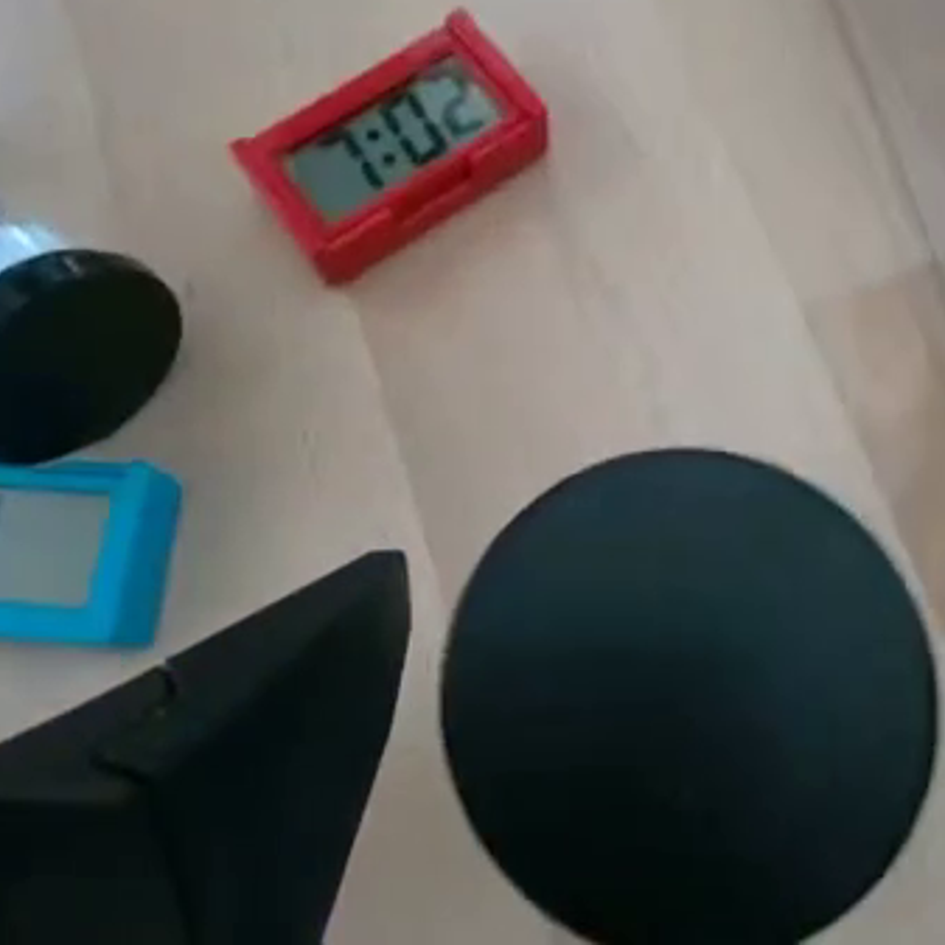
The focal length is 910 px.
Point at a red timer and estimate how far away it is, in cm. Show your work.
Pixel: (424, 133)
Endpoints: (282, 218), (513, 68)
Span in pixels = √((513 − 282)² + (218 − 68)²) = 275 px
Actual span ≈ 6.1 cm
Distance = focal length × actual span ÷ span in pixels = 910 × 6.1 ÷ 275 = 20.2 cm
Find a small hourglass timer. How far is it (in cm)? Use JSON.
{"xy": [43, 326], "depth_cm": 16.1}
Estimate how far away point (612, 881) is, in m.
0.08
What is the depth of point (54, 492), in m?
0.18
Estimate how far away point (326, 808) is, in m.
0.08
